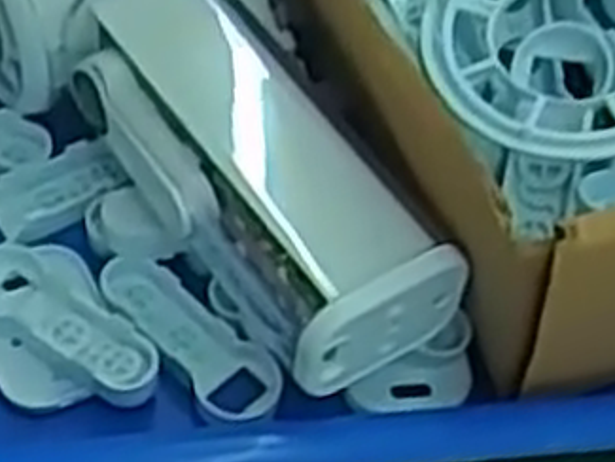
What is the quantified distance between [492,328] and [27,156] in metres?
0.122

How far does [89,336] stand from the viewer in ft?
1.035

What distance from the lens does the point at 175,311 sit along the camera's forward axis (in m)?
0.325

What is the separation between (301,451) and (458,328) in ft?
0.161

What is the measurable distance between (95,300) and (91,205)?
2.6 centimetres

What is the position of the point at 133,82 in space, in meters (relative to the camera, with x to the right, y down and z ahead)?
(-0.038, -0.032, 0.316)

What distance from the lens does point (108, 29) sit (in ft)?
1.052

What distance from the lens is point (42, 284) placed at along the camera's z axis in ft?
1.060

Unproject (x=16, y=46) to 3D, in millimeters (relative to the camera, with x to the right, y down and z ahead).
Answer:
(-66, -42, 326)

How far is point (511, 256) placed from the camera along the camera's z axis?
267 millimetres

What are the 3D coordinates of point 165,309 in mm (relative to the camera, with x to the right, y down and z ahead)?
(-32, 18, 326)

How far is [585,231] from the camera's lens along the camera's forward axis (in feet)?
0.849

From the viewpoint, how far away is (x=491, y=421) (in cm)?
29.2

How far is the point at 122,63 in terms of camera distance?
318 mm

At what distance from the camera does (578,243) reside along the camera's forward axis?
10.20 inches
